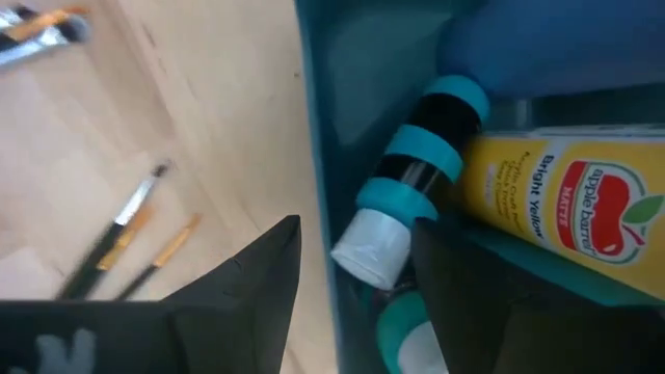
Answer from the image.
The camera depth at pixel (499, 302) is 0.060 metres.
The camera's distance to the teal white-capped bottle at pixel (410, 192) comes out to 0.129 metres.
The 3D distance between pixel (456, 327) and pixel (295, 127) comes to 0.125 metres.
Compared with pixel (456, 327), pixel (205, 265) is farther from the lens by 0.105 metres.
